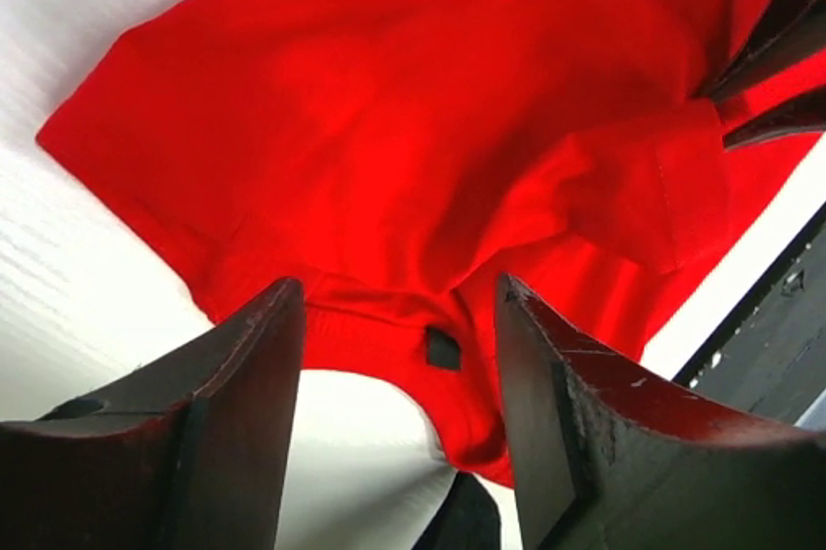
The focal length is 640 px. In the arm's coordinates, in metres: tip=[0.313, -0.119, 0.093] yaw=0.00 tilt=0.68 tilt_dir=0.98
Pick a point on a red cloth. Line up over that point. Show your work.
Red cloth: pixel (425, 98)
Spot straight below the gripper: (312, 207)
Offset right in the image ≈ 0.046 m
Offset up in the image ≈ 0.033 m
Image right, in the arm's axes = (cos(yaw), sin(yaw)) = (cos(0.00), sin(0.00)) = (1.000, 0.000)
Image up, in the arm's axes = (-sin(yaw), cos(yaw)) = (0.000, 1.000)
Move = offset right × image right + offset up × image up = 0.046 × (1.000, 0.000) + 0.033 × (0.000, 1.000) = (0.046, 0.033) m
Goal = tip + move = (0.313, -0.119) + (0.046, 0.033) = (0.359, -0.086) m
Distance to move = √(0.046² + 0.033²) = 0.057 m
Lined up before the move (within 0.02 m)? 0.057 ≥ 0.02, so no
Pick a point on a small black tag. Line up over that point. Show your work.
Small black tag: pixel (443, 349)
Spot straight below the gripper: (312, 207)
Offset right in the image ≈ 0.054 m
Offset up in the image ≈ -0.069 m
Image right, in the arm's axes = (cos(yaw), sin(yaw)) = (cos(0.00), sin(0.00)) = (1.000, 0.000)
Image up, in the arm's axes = (-sin(yaw), cos(yaw)) = (0.000, 1.000)
Move = offset right × image right + offset up × image up = 0.054 × (1.000, 0.000) + (-0.069) × (0.000, 1.000) = (0.054, -0.069) m
Goal = tip + move = (0.313, -0.119) + (0.054, -0.069) = (0.367, -0.188) m
Distance to move = √(0.054² + (-0.069)²) = 0.088 m
Lined up before the move (within 0.02 m)? 0.088 ≥ 0.02, so no
